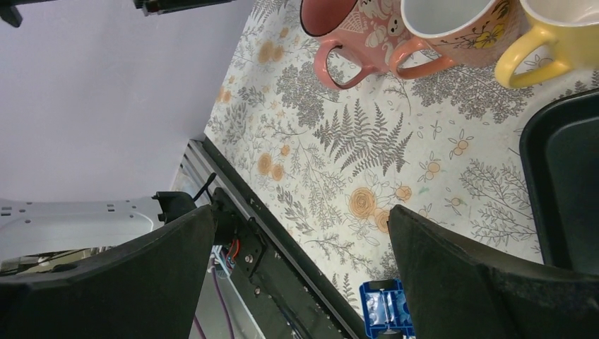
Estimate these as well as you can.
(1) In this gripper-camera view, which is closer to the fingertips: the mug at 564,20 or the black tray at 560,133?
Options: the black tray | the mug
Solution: the mug
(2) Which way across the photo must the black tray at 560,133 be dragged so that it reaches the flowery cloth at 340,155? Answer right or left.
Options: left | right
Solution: left
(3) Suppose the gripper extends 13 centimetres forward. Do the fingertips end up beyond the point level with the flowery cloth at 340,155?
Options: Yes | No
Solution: No
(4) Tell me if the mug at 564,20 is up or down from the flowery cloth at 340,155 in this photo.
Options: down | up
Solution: up
